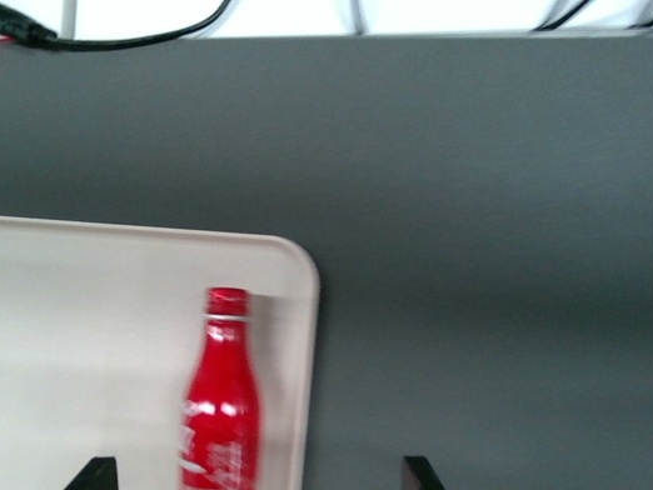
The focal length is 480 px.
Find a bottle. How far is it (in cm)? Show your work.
Position in the image: (219, 438)
Edge pixels: (183, 436), (259, 441)
Size in pixels = √((259 − 183)² + (441 − 436)²) = 76 px
Physical size ≈ 5.0 cm
Distance from the camera = focal length × physical size / size in pixels = 480 × 5.0 / 76 = 31.6 cm
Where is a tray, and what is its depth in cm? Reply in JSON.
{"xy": [29, 351], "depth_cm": 36.4}
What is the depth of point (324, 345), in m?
0.35
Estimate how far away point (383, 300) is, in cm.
34.5
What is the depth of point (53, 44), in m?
0.38
